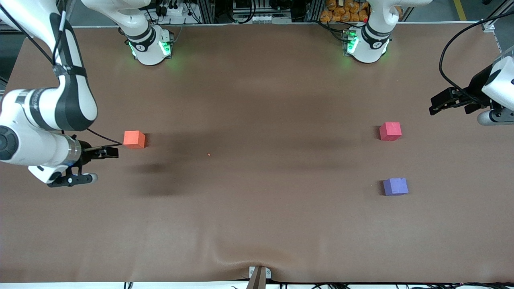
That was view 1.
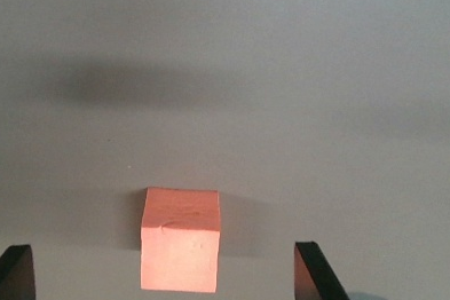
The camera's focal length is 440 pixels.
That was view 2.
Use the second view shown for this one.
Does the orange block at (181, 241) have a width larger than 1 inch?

Yes

